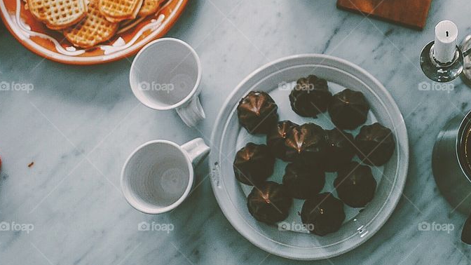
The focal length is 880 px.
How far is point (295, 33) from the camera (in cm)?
120.4
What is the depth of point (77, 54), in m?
1.18
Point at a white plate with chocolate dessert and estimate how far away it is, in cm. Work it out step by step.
Location: (309, 157)
Edges: (280, 255), (338, 59)
Span in pixels = √((338 − 280)² + (255 − 59)²) = 204 px
Real span ≈ 26.1 cm
Depth = focal length × real span / span in pixels = 880 × 26.1 / 204 = 112.6 cm
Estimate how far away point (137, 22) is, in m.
1.19
